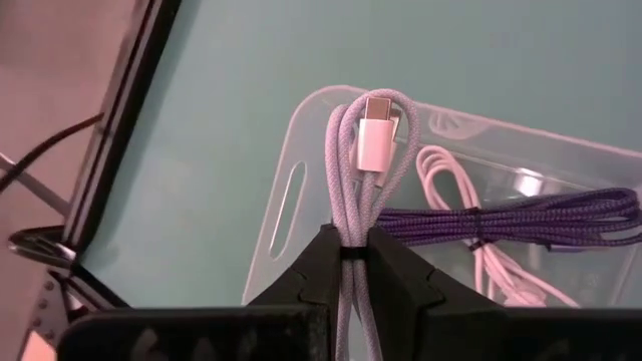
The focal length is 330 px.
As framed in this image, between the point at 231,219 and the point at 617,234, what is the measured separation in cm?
25.9

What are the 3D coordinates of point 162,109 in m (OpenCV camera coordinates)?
(-0.147, -0.067, 0.292)

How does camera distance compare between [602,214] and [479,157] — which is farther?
[479,157]

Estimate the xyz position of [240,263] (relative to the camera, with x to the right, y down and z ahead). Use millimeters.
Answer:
(-68, 65, 264)

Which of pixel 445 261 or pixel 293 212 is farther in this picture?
pixel 293 212

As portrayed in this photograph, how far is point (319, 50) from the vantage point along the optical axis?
246 mm

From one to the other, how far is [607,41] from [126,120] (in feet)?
1.198

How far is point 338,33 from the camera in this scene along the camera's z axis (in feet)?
0.792

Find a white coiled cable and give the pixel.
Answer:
(452, 171)

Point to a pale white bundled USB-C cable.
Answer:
(373, 150)

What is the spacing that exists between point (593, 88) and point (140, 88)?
34.4 cm

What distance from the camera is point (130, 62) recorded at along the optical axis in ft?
0.954

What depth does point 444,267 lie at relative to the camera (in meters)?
0.214

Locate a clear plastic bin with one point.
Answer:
(291,191)

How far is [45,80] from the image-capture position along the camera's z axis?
1420 mm

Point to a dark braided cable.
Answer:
(543, 217)

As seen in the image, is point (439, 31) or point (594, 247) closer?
point (594, 247)

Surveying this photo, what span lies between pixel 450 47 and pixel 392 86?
0.045 meters

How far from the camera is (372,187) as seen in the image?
0.110 meters

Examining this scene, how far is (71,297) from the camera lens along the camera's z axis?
1.011 feet

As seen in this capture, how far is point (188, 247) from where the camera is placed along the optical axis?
28.0 cm
